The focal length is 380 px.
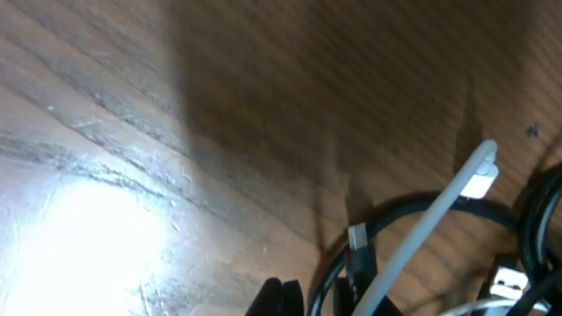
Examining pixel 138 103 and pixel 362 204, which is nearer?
pixel 138 103

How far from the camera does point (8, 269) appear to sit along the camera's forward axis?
0.117m

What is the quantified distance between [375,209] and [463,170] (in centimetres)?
3.5

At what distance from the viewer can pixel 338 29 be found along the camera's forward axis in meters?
0.112

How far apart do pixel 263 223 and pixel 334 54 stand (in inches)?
2.32

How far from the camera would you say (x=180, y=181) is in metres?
0.118

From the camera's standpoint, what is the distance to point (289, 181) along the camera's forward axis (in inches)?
4.91

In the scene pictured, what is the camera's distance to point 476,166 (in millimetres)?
132

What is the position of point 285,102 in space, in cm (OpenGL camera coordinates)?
(0.2, 1.7, -11.6)

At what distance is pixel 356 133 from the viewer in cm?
12.4

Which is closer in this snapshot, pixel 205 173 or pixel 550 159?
pixel 205 173

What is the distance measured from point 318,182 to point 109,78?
69mm

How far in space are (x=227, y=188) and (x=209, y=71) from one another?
0.036 metres

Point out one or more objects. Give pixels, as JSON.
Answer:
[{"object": "white cable", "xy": [434, 212]}]

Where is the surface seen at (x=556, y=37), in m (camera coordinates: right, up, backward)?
(0.097, 0.042, -0.126)

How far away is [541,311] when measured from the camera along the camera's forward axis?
15.1 cm

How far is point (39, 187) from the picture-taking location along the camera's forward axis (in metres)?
0.111
